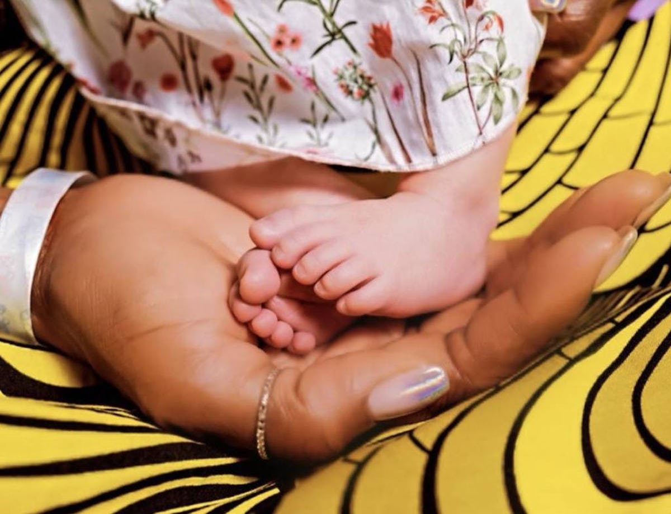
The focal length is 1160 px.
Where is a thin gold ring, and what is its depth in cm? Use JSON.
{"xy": [264, 413], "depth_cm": 26.2}
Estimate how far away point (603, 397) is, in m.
0.24
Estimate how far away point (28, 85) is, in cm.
38.9
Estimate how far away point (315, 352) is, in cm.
28.4
